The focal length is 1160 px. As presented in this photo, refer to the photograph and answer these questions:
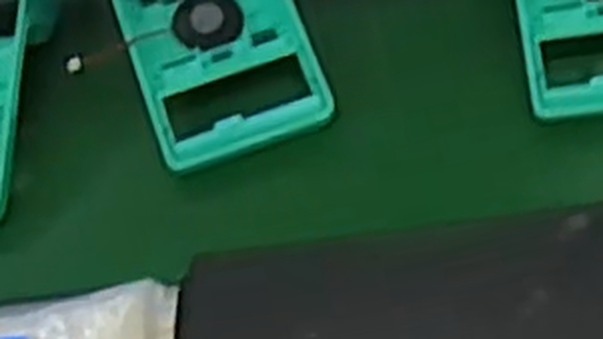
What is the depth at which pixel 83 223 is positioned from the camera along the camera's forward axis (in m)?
0.527

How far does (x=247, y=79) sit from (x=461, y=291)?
0.547 ft

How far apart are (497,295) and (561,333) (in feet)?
0.085

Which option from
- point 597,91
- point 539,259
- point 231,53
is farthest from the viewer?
point 231,53

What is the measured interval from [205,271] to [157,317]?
0.028 meters

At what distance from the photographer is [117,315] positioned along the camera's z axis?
17.91 inches

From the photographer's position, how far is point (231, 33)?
55.6 cm

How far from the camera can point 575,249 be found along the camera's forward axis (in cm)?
42.2

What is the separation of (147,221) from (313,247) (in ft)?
0.346

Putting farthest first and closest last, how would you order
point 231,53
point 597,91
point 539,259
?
point 231,53 > point 597,91 > point 539,259

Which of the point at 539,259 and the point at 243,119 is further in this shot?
the point at 243,119

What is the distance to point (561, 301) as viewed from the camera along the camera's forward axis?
409 millimetres

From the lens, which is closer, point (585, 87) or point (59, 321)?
point (59, 321)

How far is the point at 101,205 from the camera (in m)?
0.531

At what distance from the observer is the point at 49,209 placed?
0.535 metres

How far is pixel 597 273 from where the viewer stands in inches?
16.32

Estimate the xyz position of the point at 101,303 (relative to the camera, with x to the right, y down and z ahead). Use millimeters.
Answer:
(-79, 53, 457)

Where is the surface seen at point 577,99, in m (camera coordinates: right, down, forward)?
(0.119, -0.030, 0.498)

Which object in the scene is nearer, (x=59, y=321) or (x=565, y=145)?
(x=59, y=321)

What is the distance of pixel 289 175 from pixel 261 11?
88mm

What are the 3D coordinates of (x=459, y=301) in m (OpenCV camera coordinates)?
(0.056, 0.047, 0.414)

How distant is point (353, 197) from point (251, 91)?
0.227 ft

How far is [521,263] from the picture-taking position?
42.1 cm
